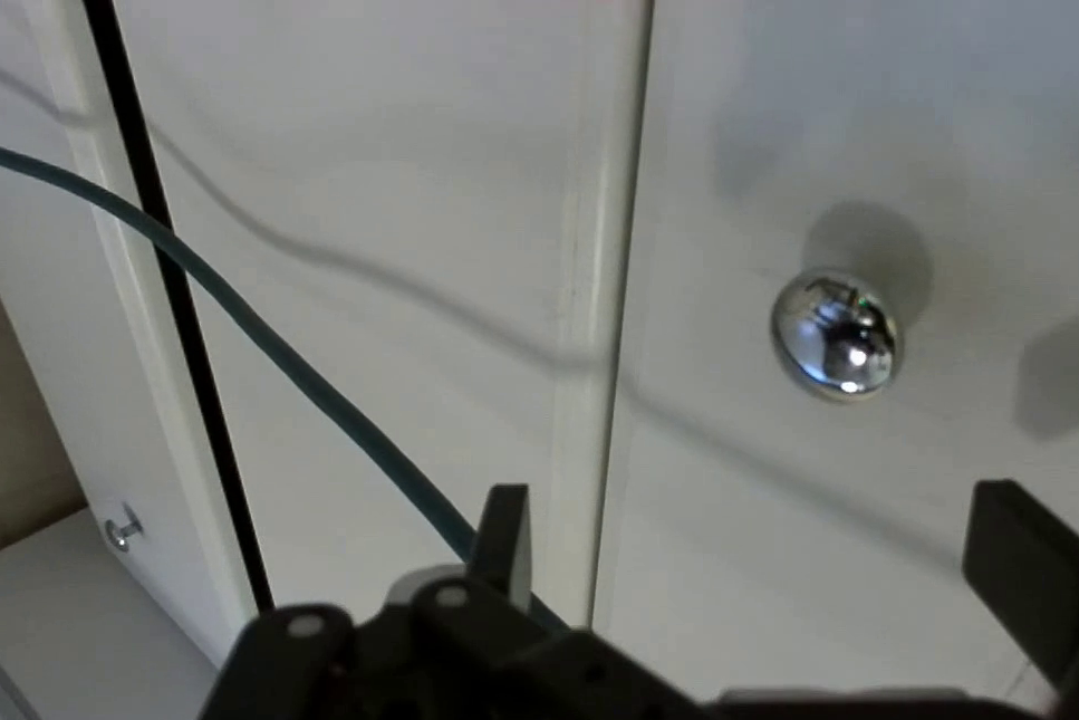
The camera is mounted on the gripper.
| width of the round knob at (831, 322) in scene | 1.1 inches |
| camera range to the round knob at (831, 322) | 7.4 inches |
